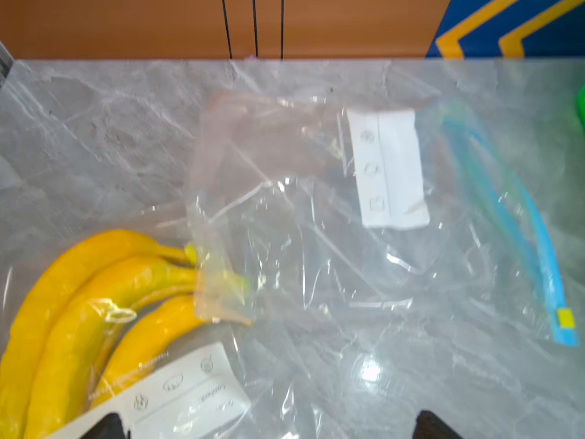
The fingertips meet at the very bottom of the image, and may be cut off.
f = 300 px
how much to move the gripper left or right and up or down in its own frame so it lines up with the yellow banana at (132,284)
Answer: Left: 11.0 centimetres, down: 3.8 centimetres
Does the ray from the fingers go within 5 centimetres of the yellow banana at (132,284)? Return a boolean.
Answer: False
